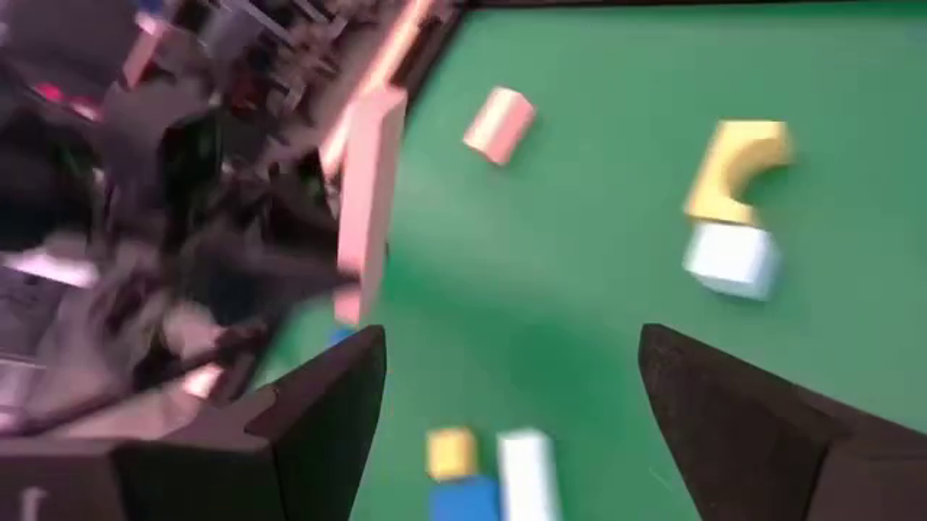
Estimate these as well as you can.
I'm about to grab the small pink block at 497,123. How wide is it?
2 in
